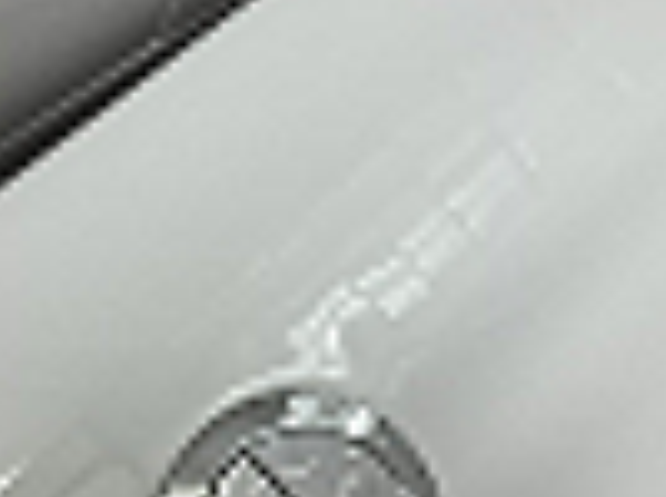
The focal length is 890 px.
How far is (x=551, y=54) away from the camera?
0.782ft

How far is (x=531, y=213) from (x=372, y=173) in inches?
1.67

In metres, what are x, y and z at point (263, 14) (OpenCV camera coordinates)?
(-0.016, -0.054, 0.211)

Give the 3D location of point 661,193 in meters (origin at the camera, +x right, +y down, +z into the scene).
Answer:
(0.088, -0.014, 0.237)

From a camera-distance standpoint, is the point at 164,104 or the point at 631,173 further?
the point at 631,173

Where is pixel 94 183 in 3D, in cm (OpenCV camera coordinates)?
(-4.8, -1.3, 18.2)

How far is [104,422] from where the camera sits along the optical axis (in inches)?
6.57

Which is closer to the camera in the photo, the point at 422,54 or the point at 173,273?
the point at 173,273

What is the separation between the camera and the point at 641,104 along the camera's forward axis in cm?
24.5

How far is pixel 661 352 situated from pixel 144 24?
14.8 centimetres

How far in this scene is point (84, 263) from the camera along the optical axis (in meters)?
0.175

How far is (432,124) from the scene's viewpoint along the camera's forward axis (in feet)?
0.712

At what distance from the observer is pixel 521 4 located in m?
0.240

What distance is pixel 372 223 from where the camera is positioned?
7.96 inches

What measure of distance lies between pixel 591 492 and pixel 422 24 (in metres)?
0.120

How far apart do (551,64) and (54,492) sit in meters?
0.162

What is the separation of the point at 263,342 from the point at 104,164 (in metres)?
0.049

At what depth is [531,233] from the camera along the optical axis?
0.710ft

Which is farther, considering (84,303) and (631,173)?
(631,173)

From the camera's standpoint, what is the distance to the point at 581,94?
9.35 inches

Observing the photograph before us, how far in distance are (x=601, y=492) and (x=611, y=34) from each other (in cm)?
12.6
